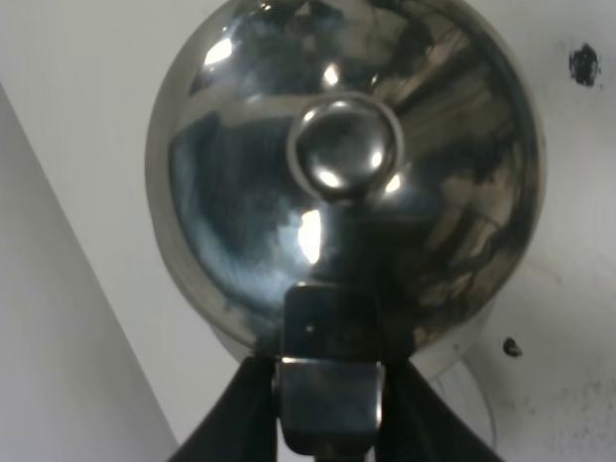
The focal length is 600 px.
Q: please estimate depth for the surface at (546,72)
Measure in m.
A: 0.21
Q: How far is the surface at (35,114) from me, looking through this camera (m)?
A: 0.40
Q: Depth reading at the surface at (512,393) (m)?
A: 0.25
